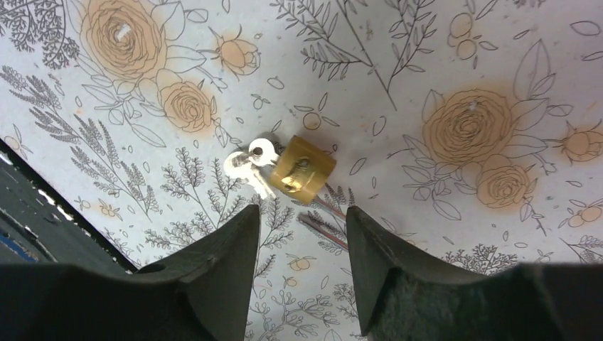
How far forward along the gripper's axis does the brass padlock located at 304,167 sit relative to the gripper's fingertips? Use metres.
The brass padlock located at 304,167: 0.014m.

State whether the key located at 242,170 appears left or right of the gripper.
Hmm, left.

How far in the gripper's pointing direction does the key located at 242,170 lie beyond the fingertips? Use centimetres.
Close to 3.1cm.

